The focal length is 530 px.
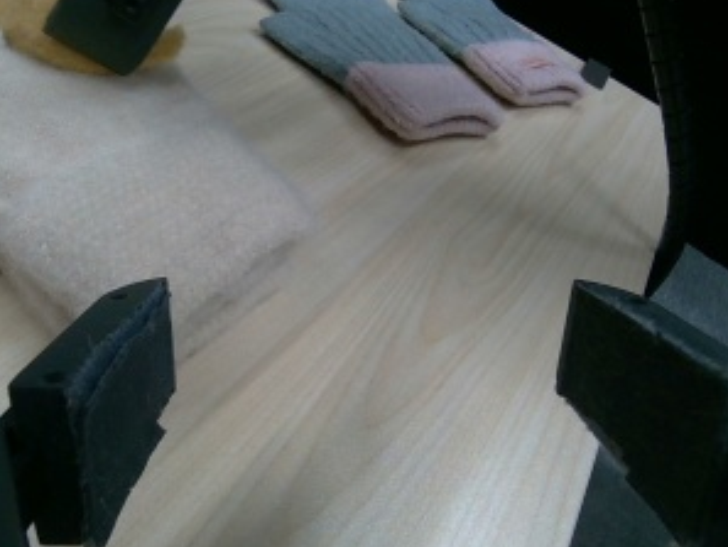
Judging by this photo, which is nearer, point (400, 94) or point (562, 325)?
point (562, 325)

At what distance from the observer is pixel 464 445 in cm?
17.0

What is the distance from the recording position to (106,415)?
6.6 cm

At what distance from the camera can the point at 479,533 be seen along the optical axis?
6.02 inches

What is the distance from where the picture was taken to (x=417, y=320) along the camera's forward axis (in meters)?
0.198

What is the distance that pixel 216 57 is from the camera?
0.864 feet

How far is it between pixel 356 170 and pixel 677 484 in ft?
0.621

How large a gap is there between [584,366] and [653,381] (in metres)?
0.015

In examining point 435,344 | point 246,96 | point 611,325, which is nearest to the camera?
point 611,325

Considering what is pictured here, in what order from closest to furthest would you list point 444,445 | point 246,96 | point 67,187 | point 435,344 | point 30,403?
point 30,403, point 67,187, point 444,445, point 435,344, point 246,96

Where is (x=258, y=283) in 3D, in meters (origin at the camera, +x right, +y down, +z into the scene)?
(-0.037, 0.003, 0.181)

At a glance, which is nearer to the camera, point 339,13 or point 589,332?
point 589,332

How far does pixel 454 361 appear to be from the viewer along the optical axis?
0.627 feet

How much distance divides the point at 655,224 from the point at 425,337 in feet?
0.613

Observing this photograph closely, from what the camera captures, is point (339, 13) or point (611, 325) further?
point (339, 13)

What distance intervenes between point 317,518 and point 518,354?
0.102 m

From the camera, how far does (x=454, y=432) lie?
0.564 ft

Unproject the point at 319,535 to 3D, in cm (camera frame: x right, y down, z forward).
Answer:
(-1.2, 6.8, 13.7)

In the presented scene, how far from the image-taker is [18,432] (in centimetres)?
5.9

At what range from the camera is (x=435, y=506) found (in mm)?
154

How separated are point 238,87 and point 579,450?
0.212 m

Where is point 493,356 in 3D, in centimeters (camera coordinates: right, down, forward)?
(4.7, 3.1, 19.9)

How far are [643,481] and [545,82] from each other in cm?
30.8
